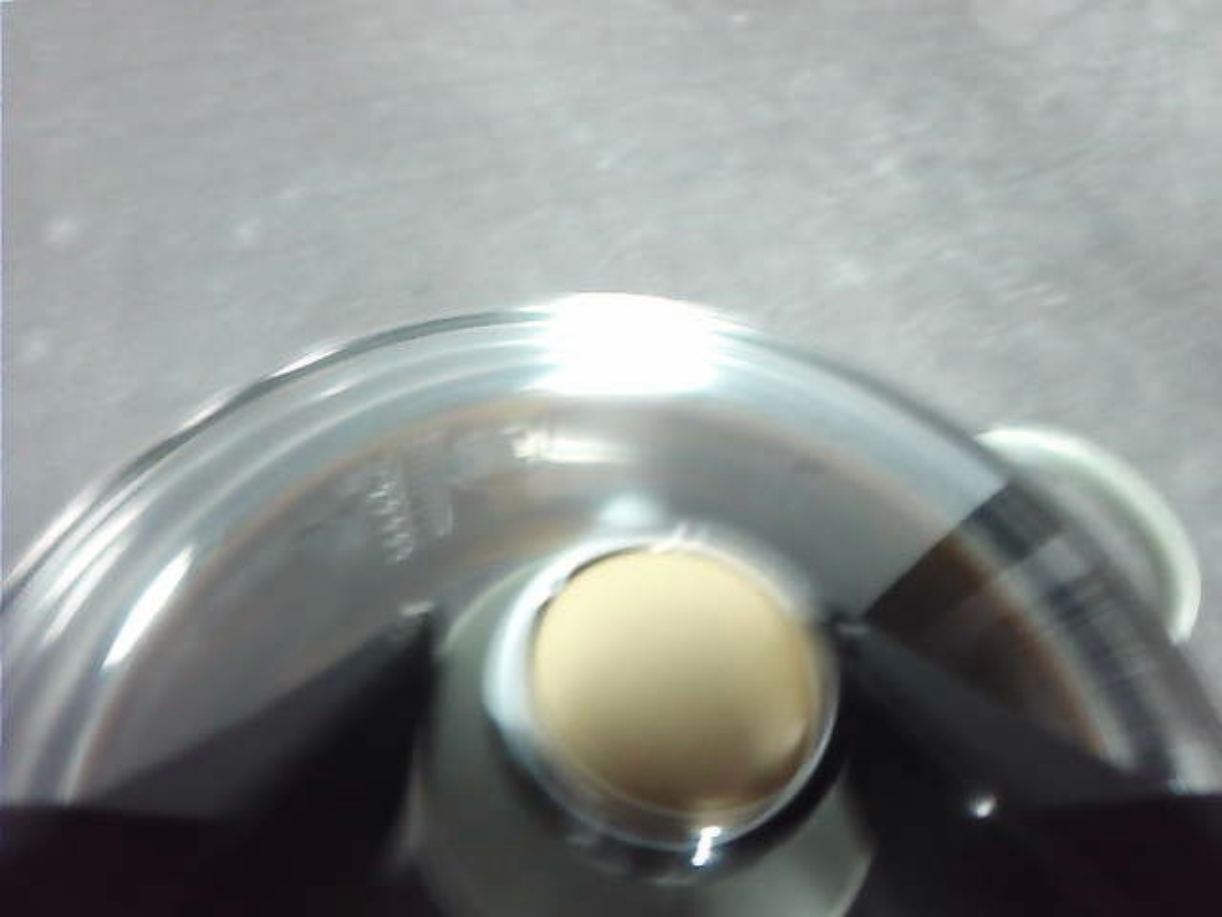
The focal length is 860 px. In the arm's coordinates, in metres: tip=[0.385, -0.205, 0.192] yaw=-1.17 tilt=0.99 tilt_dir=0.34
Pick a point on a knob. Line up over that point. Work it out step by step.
Knob: at (667, 677)
Where the gripper would land: (625, 634)
Gap right in the picture ~ 0.004 m
Gap up in the picture ~ -0.013 m
Picture right, in the arm's axes = (cos(yaw), sin(yaw)) = (cos(-1.17), sin(-1.17)) = (0.390, -0.921)
Picture up, in the arm's axes = (-sin(yaw), cos(yaw)) = (0.921, 0.390)
Move = gap right * picture right + gap up * picture up = 0.004 * (0.390, -0.921) + (-0.013) * (0.921, 0.390) = (-0.010, -0.009) m
New position = tip + move = (0.385, -0.205) + (-0.010, -0.009) = (0.375, -0.214) m
Distance to move = sqrt((-0.010)**2 + (-0.009)**2) = 0.013 m
Lined up to begin with (within 0.02 m)? 0.013 < 0.02, so yes
